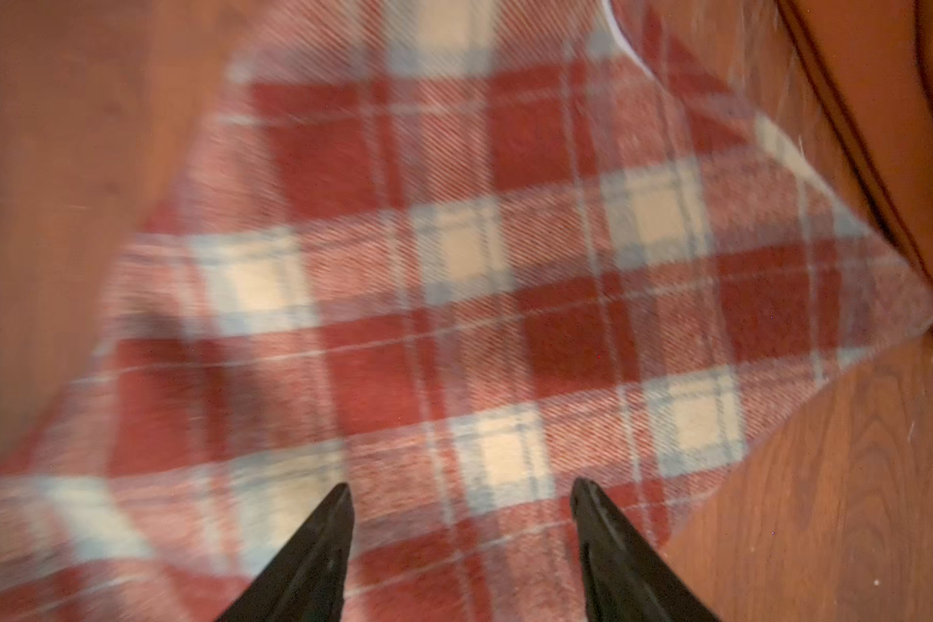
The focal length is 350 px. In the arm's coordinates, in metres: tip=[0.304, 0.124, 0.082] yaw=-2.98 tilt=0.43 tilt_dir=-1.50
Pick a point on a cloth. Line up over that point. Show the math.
Cloth: at (492, 266)
Where the gripper would land: (468, 410)
Offset right in the picture ~ 0.011 m
Offset up in the picture ~ 0.067 m
Picture right, in the arm's axes = (cos(yaw), sin(yaw)) = (cos(-2.98), sin(-2.98)) = (-0.987, -0.161)
Picture up, in the arm's axes = (-sin(yaw), cos(yaw)) = (0.161, -0.987)
Move = offset right * picture right + offset up * picture up = 0.011 * (-0.987, -0.161) + 0.067 * (0.161, -0.987) = (0.000, -0.068) m
Target = tip + move = (0.304, 0.124) + (0.000, -0.068) = (0.304, 0.056) m
Length of the move = sqrt(0.000**2 + (-0.068)**2) = 0.068 m
Lined up to begin with (within 0.02 m)? 0.068 >= 0.02, so no
